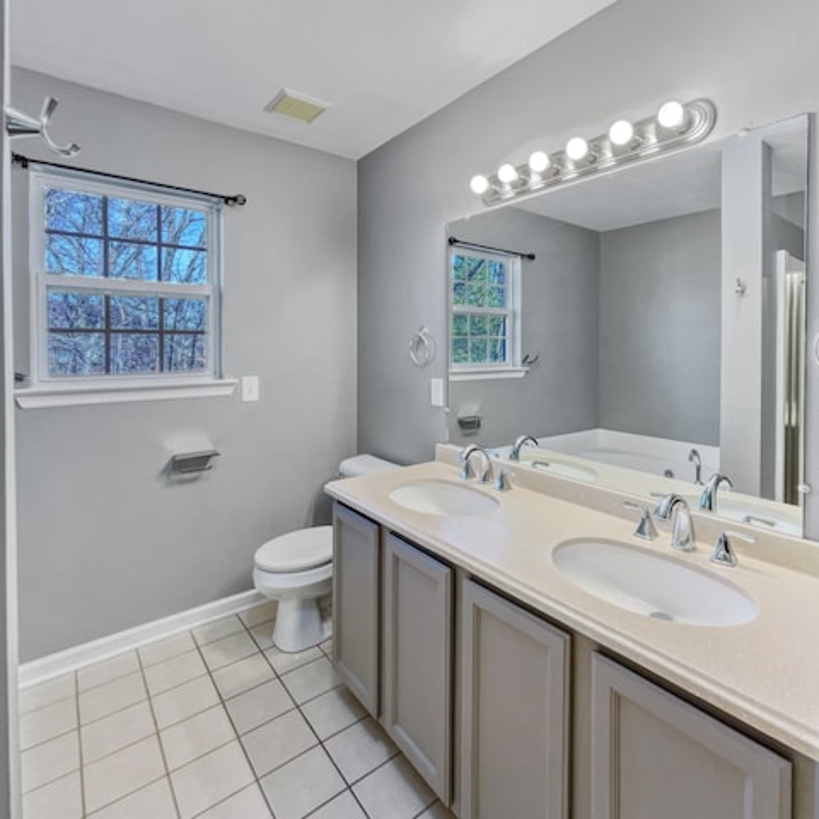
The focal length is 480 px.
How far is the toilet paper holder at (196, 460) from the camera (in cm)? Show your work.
Edges: (168, 461), (219, 455)
Actual size ≈ 25.1 cm
Size in pixels = sqrt((219 - 168)^2 + (461 - 455)^2) = 51 px
Depth = focal length * actual size / size in pixels = 480 * 25.1 / 51 = 236.2 cm
